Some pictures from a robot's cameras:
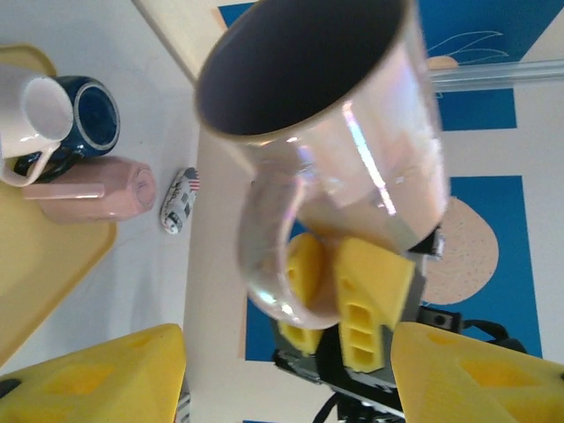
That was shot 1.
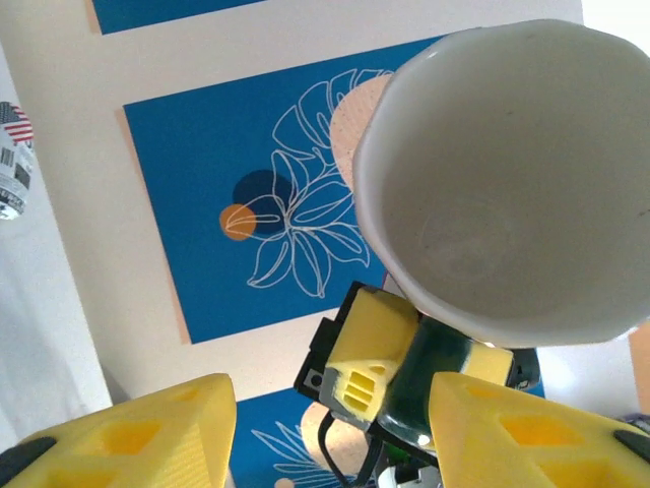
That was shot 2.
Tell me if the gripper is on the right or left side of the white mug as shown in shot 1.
Right
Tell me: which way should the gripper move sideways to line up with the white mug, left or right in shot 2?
Right
